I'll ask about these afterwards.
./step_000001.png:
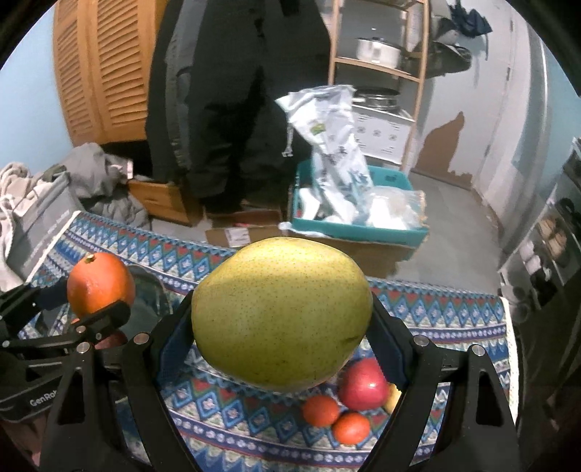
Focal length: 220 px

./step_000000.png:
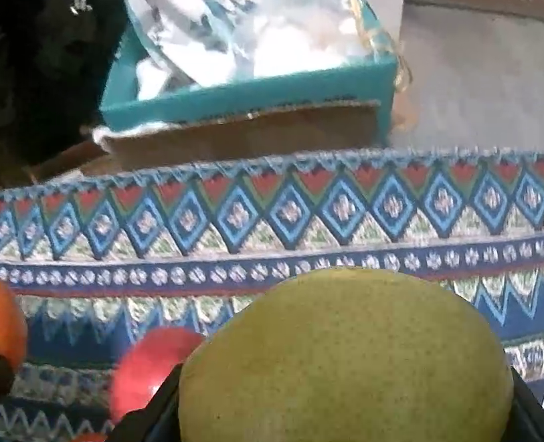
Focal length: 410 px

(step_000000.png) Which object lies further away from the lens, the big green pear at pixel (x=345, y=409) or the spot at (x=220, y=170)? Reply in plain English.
The spot at (x=220, y=170) is further.

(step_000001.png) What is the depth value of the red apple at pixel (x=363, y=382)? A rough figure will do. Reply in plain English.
Depth: 0.21 meters.

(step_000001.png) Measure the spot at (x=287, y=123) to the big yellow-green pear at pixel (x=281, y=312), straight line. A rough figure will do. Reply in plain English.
Just about 0.53 meters.

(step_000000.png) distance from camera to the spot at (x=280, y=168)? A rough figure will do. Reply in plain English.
The depth is 0.30 meters.

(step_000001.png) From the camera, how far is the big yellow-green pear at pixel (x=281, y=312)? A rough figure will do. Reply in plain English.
Roughly 0.08 meters from the viewpoint.

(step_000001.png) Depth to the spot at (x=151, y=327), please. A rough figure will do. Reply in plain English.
Depth: 0.30 meters.

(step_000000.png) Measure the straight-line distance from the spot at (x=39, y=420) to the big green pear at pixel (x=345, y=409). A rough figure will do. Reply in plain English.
Approximately 0.25 meters.

